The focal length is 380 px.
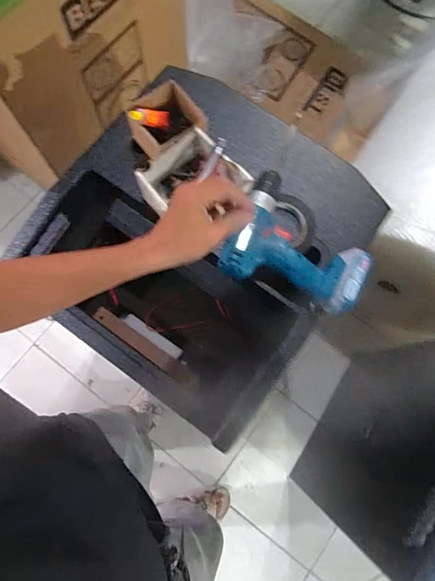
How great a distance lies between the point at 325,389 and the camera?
4.365 feet

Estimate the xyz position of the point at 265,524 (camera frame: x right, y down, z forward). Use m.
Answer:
(0.158, 0.774, 1.241)

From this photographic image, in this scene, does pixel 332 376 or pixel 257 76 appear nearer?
pixel 332 376

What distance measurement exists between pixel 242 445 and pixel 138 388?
16.22 inches

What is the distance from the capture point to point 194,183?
43.1cm

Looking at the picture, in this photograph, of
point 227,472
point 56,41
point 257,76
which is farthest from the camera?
point 257,76

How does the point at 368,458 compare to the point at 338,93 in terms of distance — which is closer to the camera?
the point at 368,458

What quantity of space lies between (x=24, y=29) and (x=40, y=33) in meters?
0.029

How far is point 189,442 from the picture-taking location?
4.266 feet

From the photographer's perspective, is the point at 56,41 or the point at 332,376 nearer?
the point at 56,41

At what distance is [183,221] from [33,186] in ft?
4.331

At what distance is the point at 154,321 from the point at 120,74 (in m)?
0.677

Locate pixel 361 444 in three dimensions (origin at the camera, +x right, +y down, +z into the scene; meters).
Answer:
(0.460, 0.489, 1.191)

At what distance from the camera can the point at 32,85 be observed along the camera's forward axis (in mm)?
969

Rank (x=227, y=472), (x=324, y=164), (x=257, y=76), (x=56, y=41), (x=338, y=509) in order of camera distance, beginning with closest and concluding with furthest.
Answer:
(x=324, y=164) < (x=56, y=41) < (x=338, y=509) < (x=227, y=472) < (x=257, y=76)

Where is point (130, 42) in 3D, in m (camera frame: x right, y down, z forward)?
(-0.223, -0.631, 0.968)

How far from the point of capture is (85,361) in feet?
4.448

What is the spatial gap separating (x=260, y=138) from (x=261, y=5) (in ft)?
4.310

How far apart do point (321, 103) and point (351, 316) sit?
898 mm

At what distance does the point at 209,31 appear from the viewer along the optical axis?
1423 millimetres

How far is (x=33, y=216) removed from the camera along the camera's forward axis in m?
0.655

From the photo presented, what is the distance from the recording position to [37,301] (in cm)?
41.7

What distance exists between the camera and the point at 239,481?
1.283 m
